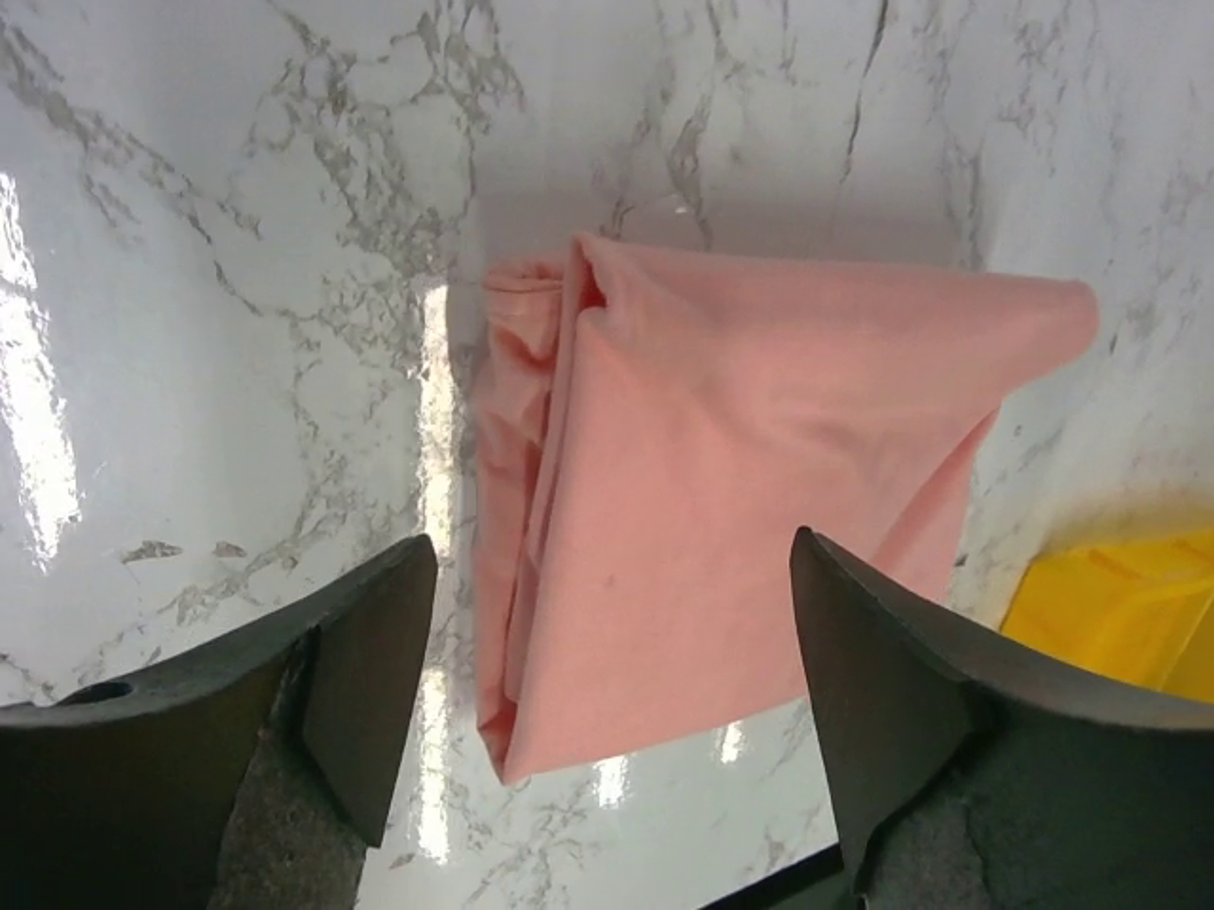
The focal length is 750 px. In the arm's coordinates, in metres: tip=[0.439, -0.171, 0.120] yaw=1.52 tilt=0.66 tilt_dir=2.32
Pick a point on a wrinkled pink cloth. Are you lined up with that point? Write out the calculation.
Wrinkled pink cloth: at (685, 408)
Where the gripper would land if lowered straight down: (446, 389)
Error right in the picture ≈ 0.057 m
Error up in the picture ≈ 0.001 m
Picture right, in the arm's axes = (cos(yaw), sin(yaw)) = (cos(1.52), sin(1.52)) = (0.051, 0.999)
Picture up, in the arm's axes = (-sin(yaw), cos(yaw)) = (-0.999, 0.051)
Move = error right × picture right + error up × picture up = 0.057 × (0.051, 0.999) + 0.001 × (-0.999, 0.051) = (0.002, 0.057) m
Target = tip + move = (0.439, -0.171) + (0.002, 0.057) = (0.441, -0.114) m
Length of the move = √(0.002² + 0.057²) = 0.057 m
Lined up (within 0.02 m)? 0.057 ≥ 0.02, so no
